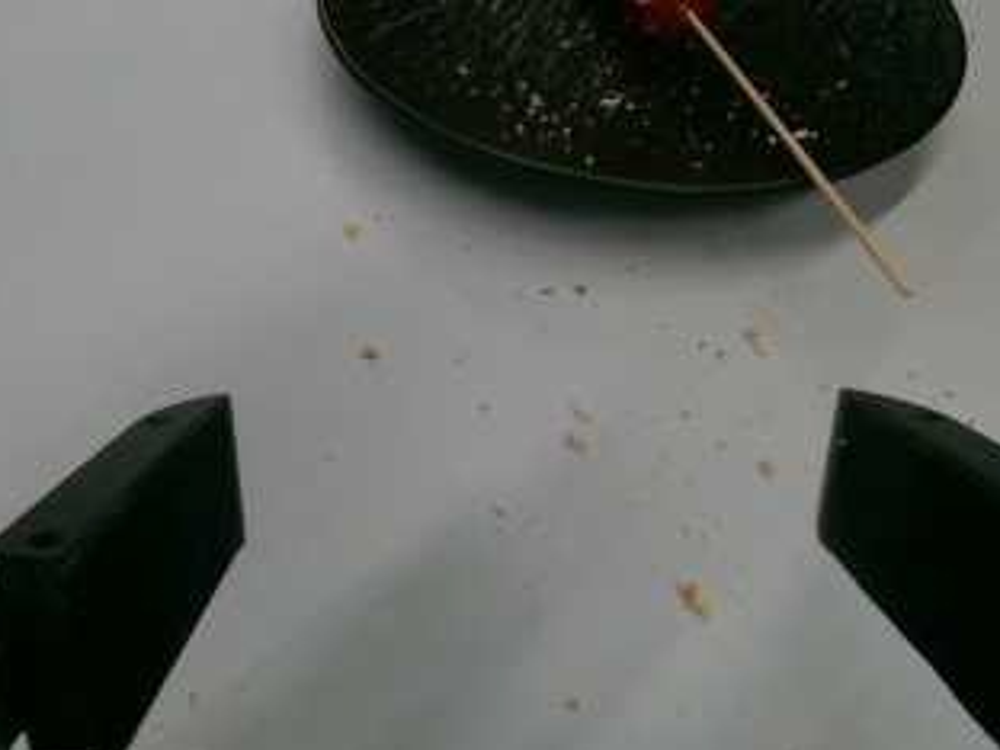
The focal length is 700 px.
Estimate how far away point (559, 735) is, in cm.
12.6
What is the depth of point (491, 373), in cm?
16.9
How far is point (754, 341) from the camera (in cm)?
17.7
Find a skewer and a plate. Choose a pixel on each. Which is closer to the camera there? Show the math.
Skewer: pixel (831, 193), depth ~ 16.9 cm
Plate: pixel (549, 110), depth ~ 20.6 cm
Compare the depths: 16.9 < 20.6
Closer to the camera: skewer
